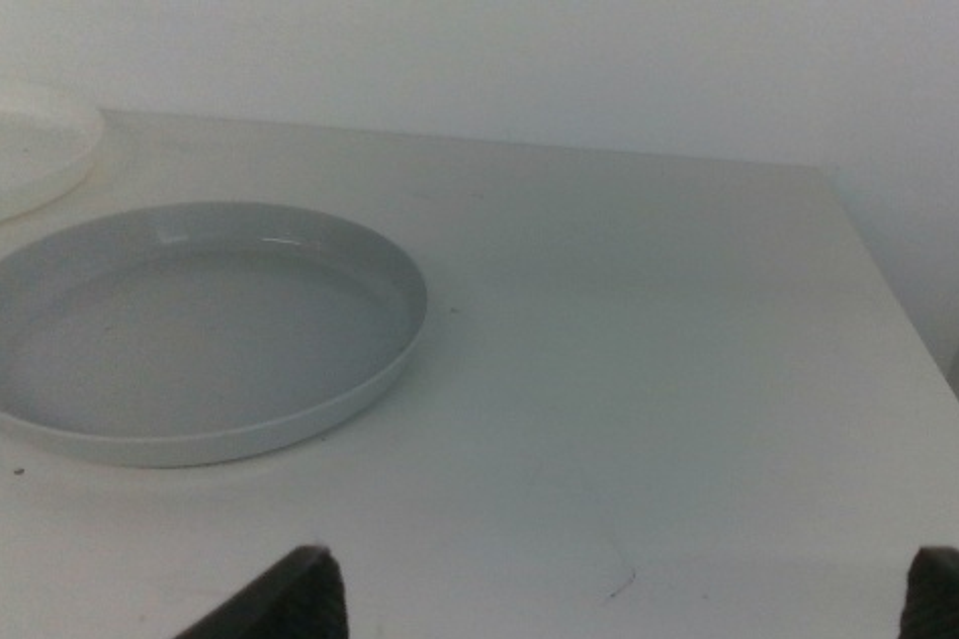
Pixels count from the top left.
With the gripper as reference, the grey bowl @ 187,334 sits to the left.
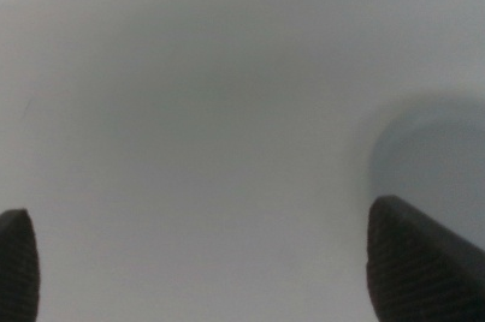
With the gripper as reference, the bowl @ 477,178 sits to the right.
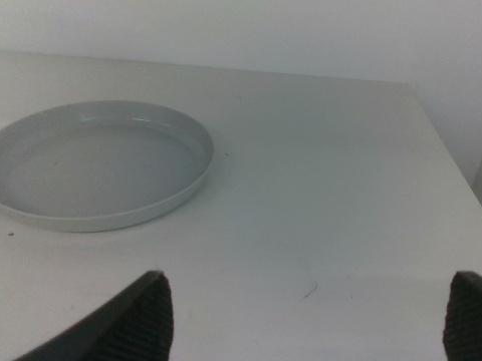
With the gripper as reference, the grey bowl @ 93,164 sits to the left.
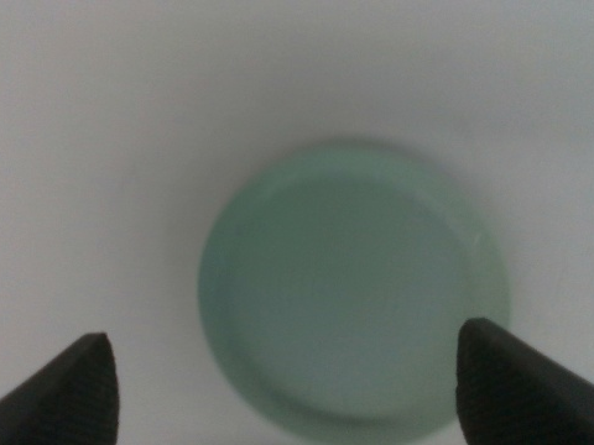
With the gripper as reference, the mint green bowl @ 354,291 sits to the right.
